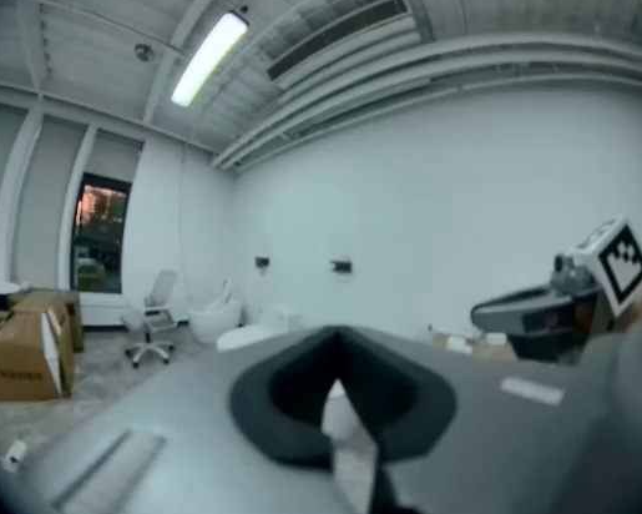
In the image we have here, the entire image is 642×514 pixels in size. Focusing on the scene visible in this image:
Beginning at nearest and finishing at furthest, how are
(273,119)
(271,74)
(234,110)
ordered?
(271,74), (273,119), (234,110)

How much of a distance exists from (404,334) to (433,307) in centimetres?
30.6

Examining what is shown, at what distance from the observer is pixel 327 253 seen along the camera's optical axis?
1.752 metres

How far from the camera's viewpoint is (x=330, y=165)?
68.46 inches

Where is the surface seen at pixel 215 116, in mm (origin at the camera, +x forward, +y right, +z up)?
(1893, -1432, 1786)

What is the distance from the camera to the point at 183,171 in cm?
227.0

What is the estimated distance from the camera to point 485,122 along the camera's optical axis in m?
0.891

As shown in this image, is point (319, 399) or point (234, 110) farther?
point (234, 110)

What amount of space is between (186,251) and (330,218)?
2186 mm

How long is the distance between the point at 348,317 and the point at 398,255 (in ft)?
2.257

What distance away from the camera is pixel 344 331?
4.17 inches

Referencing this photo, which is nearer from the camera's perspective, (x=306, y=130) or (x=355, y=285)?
(x=355, y=285)

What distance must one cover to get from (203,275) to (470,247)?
3.227 meters

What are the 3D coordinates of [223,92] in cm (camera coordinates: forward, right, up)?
(152.0, -113.6, 178.9)

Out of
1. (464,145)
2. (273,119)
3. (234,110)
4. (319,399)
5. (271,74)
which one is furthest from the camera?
(234,110)

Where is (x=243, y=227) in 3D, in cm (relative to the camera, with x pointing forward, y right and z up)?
(266.8, -114.9, 41.7)

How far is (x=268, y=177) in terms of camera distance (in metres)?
2.362

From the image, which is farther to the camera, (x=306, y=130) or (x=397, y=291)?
(x=306, y=130)

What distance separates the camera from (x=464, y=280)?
1.071 m

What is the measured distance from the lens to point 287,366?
6.9 centimetres

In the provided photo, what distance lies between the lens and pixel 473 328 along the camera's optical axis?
1.024 metres

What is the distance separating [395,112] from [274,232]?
182.1cm

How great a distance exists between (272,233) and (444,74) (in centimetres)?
240.9
